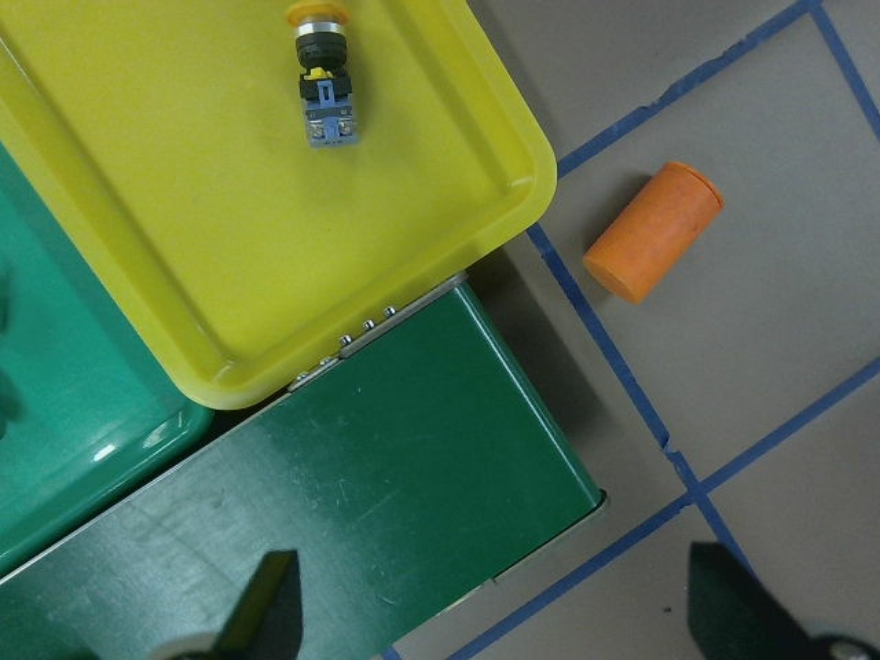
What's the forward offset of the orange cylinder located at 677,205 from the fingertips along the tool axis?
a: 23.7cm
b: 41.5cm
a

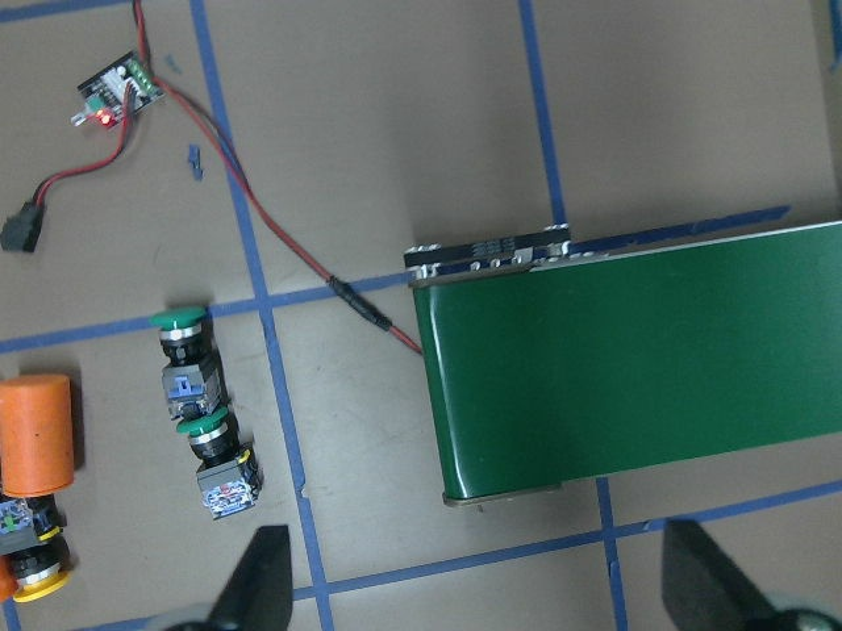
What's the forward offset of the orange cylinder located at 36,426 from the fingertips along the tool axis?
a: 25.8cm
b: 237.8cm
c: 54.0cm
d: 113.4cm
a

